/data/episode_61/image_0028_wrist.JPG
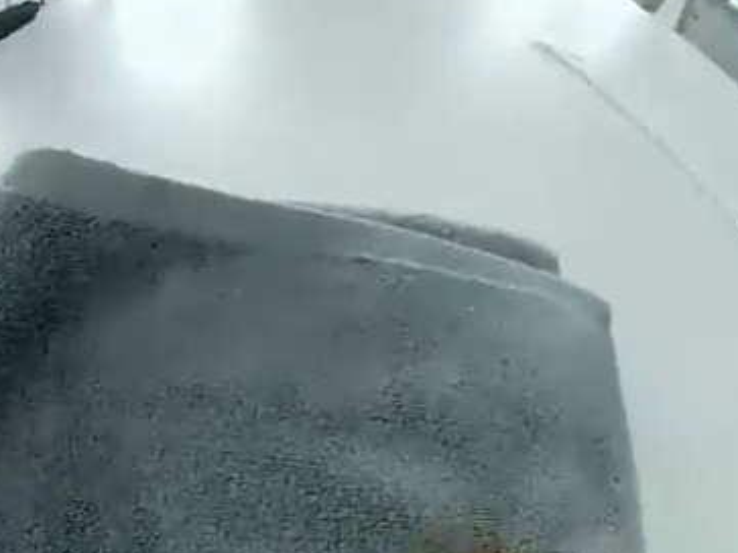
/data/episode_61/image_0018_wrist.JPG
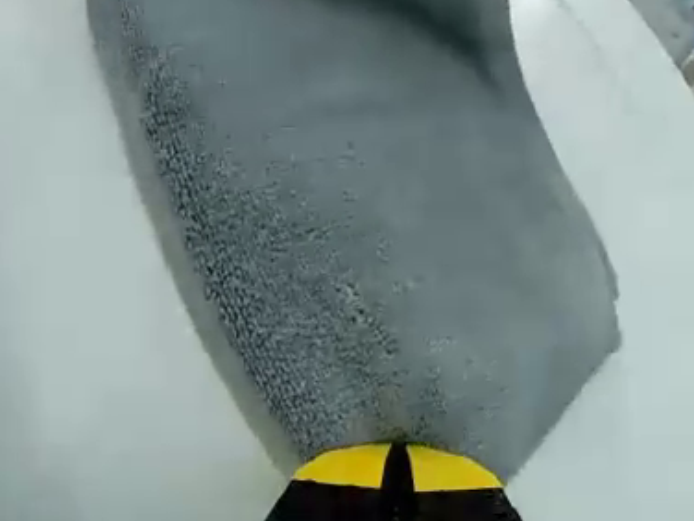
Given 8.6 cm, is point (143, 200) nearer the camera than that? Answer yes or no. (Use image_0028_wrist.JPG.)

No

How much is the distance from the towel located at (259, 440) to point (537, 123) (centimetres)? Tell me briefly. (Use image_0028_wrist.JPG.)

Roughly 23.5 cm.

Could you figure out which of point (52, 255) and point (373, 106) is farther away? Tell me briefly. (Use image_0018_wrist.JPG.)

Point (373, 106), I'd say.

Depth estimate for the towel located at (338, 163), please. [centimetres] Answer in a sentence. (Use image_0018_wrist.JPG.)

It's about 13.0 cm away.

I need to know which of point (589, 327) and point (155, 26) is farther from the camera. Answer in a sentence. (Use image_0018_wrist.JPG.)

Point (589, 327) is further away.

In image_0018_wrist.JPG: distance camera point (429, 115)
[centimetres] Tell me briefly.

15.1 cm, roughly.

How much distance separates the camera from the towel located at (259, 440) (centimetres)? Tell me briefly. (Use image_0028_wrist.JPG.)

10.5 cm from the camera.

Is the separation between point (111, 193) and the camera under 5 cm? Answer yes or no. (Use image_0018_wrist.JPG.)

No

